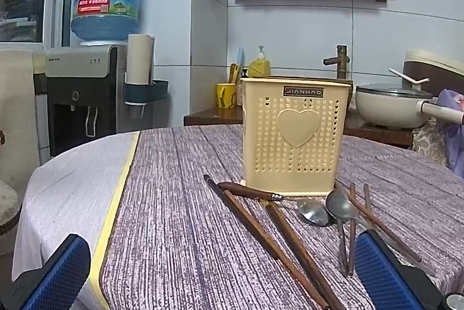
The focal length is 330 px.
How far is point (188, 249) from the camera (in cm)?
30.4
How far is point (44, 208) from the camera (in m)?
0.365
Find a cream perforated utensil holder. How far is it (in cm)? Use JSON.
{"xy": [294, 121], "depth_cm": 41.5}
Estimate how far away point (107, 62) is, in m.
0.986
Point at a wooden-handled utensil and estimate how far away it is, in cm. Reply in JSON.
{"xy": [281, 222], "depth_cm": 35.1}
